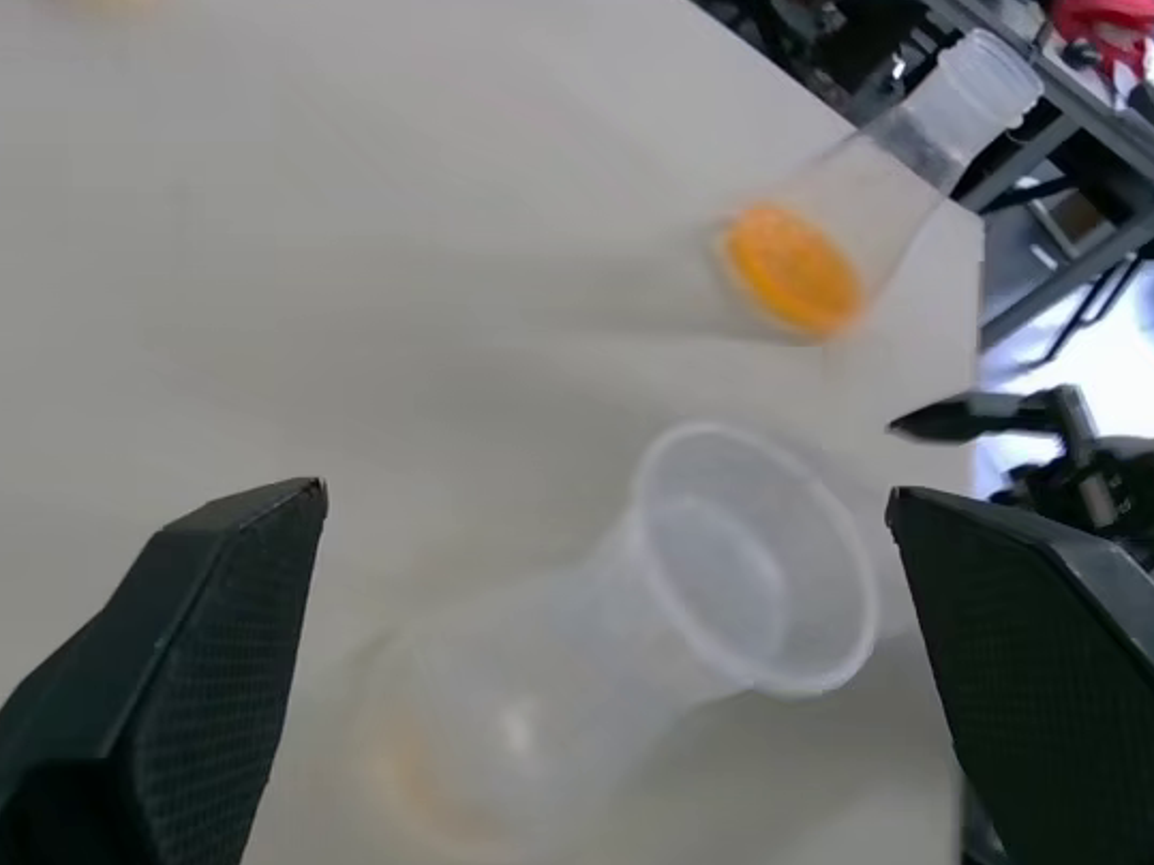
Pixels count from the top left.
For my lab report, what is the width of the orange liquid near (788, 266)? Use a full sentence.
The physical width of the orange liquid near (788, 266) comes out to 5.4 cm.
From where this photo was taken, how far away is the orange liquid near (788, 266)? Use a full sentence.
The distance from the camera to the orange liquid near (788, 266) is 46.6 cm.
